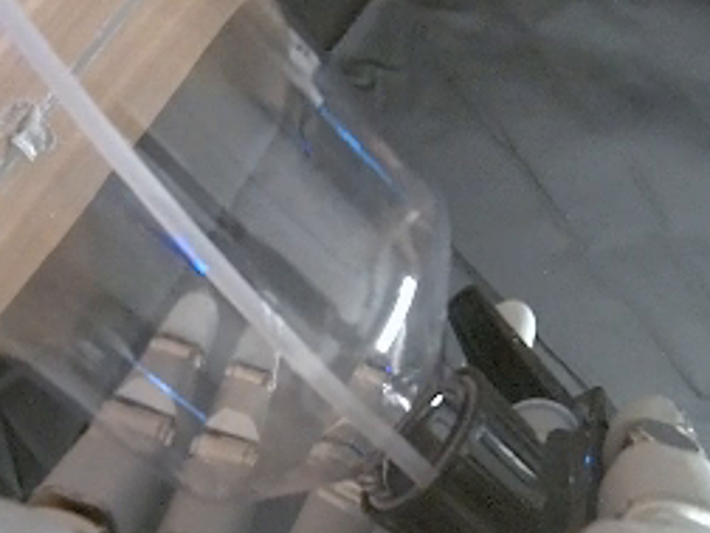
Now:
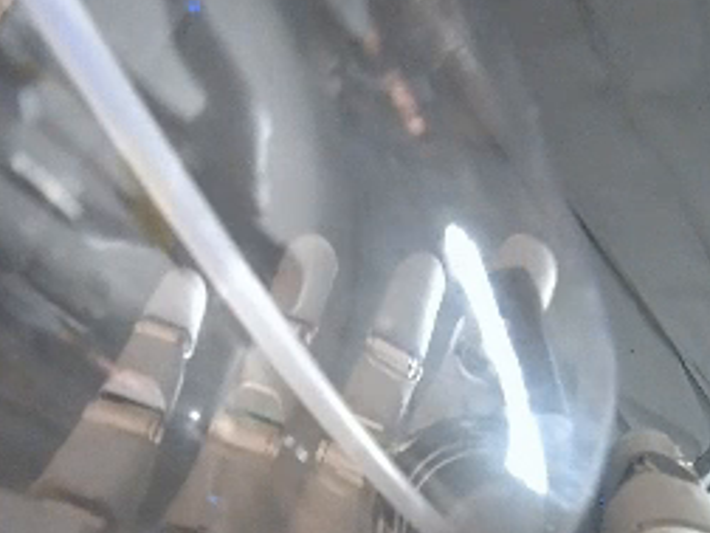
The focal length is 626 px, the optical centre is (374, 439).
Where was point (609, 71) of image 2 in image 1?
[572, 241]
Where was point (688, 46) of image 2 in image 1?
[638, 213]
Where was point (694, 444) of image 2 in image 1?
out of view
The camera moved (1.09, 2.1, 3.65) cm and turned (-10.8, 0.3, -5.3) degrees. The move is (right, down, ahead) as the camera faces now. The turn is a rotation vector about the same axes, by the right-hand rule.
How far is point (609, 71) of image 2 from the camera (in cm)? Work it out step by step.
Match in image 1: (572, 241)
Lens distortion: small, but non-square pixels can throw off triangulation
Depth by eye ≈ 59.0 cm
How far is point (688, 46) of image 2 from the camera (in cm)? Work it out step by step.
Match in image 1: (638, 213)
Lens distortion: small, but non-square pixels can throw off triangulation
Depth by eye ≈ 60.0 cm
